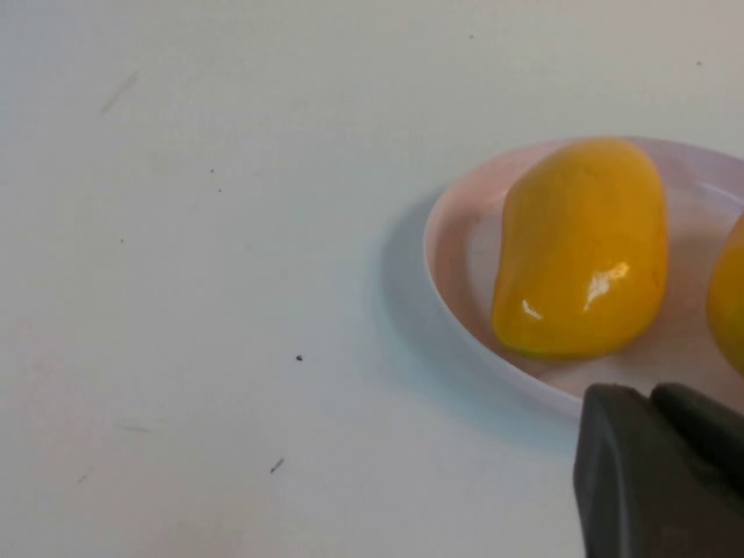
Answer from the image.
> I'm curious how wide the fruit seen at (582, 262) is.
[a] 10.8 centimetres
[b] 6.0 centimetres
[b] 6.0 centimetres
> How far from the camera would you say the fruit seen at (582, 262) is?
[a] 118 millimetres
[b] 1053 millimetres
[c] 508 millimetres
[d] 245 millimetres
[d] 245 millimetres
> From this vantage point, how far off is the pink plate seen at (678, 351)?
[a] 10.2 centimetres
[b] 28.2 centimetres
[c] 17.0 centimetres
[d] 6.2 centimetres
[b] 28.2 centimetres
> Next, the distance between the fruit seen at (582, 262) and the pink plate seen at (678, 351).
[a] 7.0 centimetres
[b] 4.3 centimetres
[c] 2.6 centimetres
[a] 7.0 centimetres
